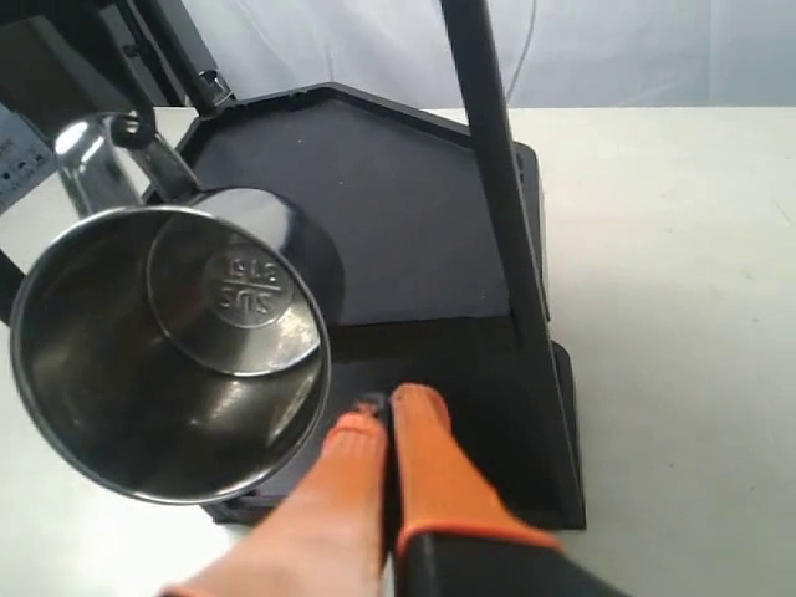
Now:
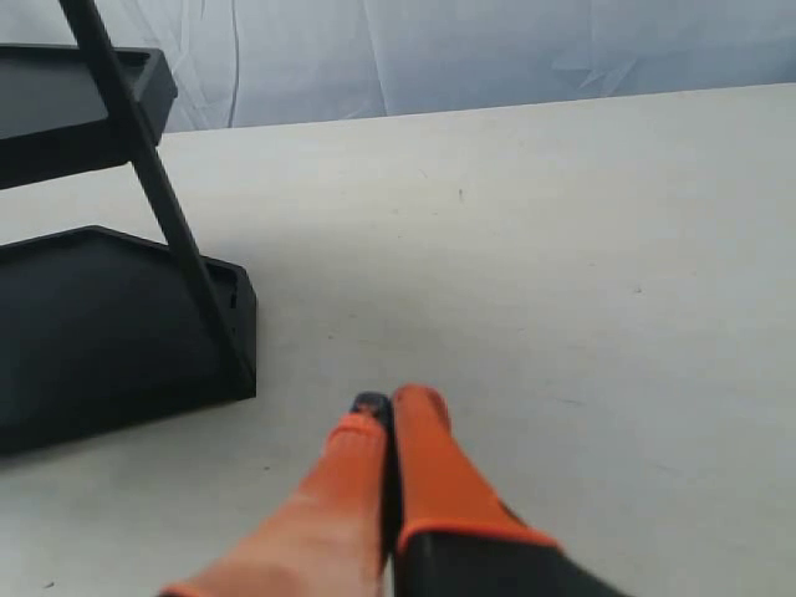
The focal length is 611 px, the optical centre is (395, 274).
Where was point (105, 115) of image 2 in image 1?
[507, 305]
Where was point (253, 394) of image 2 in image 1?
[583, 526]
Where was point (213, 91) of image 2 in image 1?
[499, 55]
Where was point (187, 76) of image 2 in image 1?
hidden
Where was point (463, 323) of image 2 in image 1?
out of view
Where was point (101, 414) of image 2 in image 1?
hidden
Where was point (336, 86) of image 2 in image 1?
[649, 56]
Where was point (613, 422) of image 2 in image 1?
out of view
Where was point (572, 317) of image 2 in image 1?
out of view
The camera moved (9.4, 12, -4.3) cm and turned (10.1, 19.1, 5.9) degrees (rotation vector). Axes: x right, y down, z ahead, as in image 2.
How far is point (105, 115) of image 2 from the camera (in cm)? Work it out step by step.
Match in image 1: (507, 305)
Lens distortion: small
With the camera's turn undone = (507, 305) rotated by (-10.1, -19.1, -5.9) degrees = (310, 414)
Disparity in y = 414 - 115 = 299 px
Pixels from centre = 414 - 274 = 140 px
Depth = (focal length · move down - pixels from centre · move ahead) / disparity = (611 · 12 - 140 · (-4.3)) / 299 = (7332 - (-602)) / 299 = 7934 / 299 = 26.5 cm
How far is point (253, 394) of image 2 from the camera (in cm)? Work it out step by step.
Match in image 1: (583, 526)
Lens distortion: small
With the camera's turn undone = (583, 526) rotated by (-10.1, -19.1, -5.9) degrees = (412, 634)
Disparity in y = 634 - 394 = 240 px
Pixels from centre = 634 - 274 = 360 px
Depth = (focal length · move down - pixels from centre · move ahead) / disparity = (611 · 12 - 360 · (-4.3)) / 240 = (7332 - (-1548)) / 240 = 8880 / 240 = 37.0 cm
